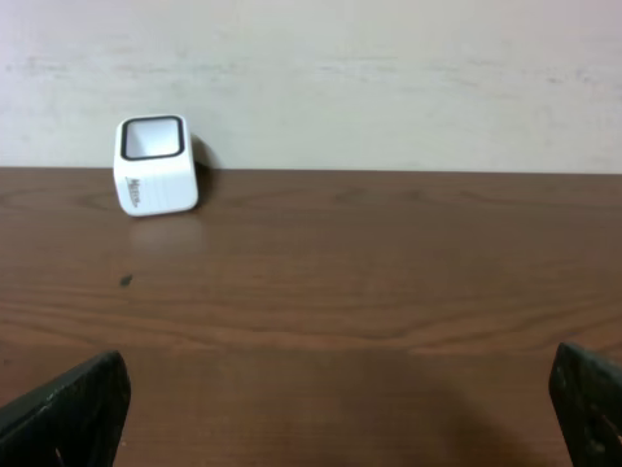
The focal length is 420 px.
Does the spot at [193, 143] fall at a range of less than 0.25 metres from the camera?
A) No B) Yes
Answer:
A
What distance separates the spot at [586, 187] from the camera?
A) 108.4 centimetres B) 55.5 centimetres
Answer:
B
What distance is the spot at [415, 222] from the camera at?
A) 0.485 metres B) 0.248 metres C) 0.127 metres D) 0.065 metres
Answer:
A
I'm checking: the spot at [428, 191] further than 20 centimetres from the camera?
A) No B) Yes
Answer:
B
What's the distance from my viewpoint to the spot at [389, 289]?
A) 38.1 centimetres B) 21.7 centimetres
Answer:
A
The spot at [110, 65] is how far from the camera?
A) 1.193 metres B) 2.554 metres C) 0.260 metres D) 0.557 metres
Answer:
D
